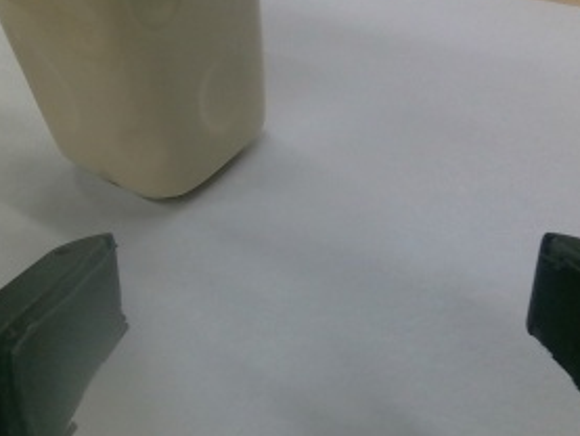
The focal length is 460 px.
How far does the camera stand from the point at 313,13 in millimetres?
349

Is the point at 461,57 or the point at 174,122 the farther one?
the point at 461,57

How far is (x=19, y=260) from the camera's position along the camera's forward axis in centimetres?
17.6

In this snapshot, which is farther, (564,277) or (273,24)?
(273,24)

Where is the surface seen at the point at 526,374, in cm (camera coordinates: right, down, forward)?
(7.2, 4.8, 13.9)

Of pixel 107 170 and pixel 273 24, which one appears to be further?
pixel 273 24

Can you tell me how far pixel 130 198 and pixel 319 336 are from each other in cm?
10.6

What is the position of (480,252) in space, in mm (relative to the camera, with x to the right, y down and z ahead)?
(73, 13, 174)

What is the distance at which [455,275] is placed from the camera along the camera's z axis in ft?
0.546

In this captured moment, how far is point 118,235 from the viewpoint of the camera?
0.606 ft

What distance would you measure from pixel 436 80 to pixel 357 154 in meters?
0.089

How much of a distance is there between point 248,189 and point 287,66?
0.396 feet

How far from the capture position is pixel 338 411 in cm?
13.2

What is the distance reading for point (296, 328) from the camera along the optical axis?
15.2 centimetres

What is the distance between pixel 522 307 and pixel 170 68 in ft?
0.477

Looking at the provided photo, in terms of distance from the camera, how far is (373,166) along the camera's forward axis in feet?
0.699

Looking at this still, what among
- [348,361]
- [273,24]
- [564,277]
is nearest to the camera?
[564,277]

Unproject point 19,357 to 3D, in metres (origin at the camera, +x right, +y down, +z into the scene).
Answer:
(-0.037, 0.019, 0.061)

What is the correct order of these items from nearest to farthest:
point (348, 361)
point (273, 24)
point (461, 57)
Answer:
point (348, 361), point (461, 57), point (273, 24)

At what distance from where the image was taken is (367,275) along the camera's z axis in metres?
0.167

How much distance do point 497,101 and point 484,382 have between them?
17.1 centimetres

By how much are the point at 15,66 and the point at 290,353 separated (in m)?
0.278

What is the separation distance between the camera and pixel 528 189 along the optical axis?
0.199m
